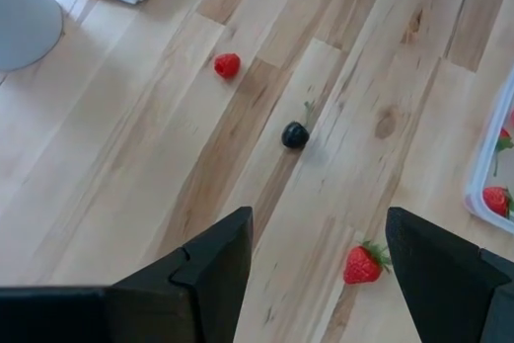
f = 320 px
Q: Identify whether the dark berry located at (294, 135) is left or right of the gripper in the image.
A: left
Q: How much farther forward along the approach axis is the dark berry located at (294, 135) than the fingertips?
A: approximately 19.6 centimetres
